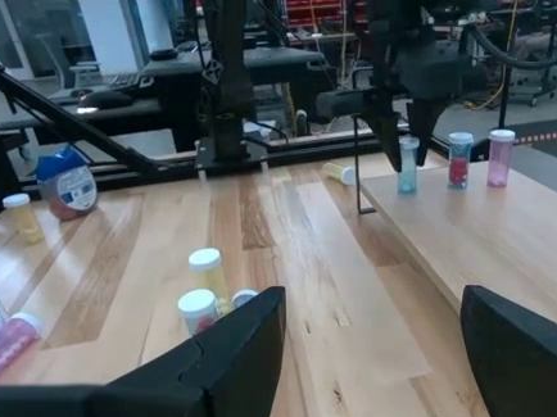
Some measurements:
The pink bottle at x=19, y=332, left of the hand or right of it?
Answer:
Left
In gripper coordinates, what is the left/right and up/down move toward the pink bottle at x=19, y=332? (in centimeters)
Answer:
28.6 centimeters left, 14.9 centimeters down
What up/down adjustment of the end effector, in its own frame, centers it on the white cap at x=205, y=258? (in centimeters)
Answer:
8.8 centimeters down
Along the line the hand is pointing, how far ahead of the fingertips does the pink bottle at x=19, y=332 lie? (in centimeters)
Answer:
20.4 centimeters
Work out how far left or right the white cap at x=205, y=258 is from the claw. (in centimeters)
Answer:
12.3 centimeters left
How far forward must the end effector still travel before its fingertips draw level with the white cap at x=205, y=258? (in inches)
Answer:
8.8 inches
